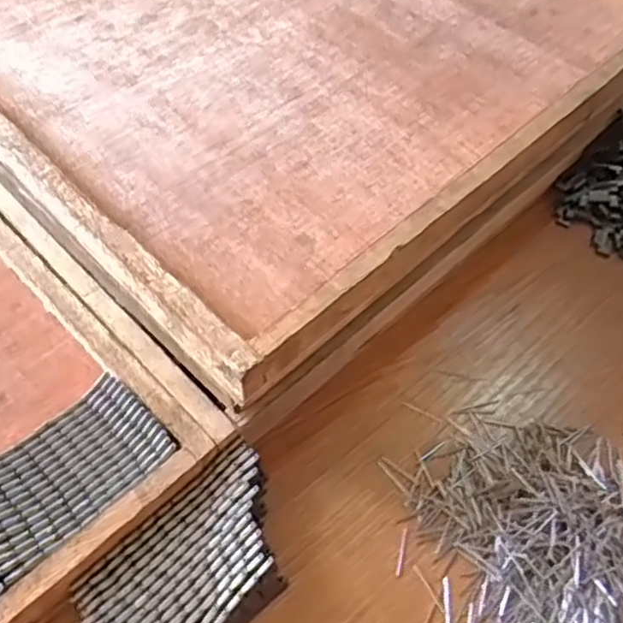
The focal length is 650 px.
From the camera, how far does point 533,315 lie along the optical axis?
1.189ft

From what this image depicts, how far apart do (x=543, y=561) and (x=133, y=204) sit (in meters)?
0.245

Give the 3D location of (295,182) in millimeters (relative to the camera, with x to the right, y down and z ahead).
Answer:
(-8, -66, 326)

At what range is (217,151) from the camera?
1.104 ft

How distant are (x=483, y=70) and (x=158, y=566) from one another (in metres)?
0.320

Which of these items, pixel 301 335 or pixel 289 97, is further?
pixel 289 97

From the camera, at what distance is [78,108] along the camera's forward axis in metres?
0.353

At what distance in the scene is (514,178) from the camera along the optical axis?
1.091ft

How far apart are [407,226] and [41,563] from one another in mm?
203

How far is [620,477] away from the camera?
0.311 metres

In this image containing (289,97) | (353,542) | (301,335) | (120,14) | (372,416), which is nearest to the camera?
(301,335)

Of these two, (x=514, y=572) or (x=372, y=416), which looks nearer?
(x=514, y=572)

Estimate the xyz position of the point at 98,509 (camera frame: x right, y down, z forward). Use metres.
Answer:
(-0.089, 0.082, 0.272)

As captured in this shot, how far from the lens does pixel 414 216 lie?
0.941 feet

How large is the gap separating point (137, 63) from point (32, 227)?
0.116 meters

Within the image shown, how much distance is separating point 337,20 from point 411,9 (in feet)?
0.171

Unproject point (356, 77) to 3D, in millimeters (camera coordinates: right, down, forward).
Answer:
(26, -138, 377)

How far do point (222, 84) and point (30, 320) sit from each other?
17.1cm

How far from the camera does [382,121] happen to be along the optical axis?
0.356 m

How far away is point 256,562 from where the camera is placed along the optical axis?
265 mm

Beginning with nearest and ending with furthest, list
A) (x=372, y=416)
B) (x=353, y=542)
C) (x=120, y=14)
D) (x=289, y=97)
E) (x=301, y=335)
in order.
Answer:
1. (x=301, y=335)
2. (x=353, y=542)
3. (x=372, y=416)
4. (x=289, y=97)
5. (x=120, y=14)

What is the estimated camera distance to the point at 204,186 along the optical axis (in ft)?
1.057

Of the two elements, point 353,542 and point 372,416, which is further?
point 372,416
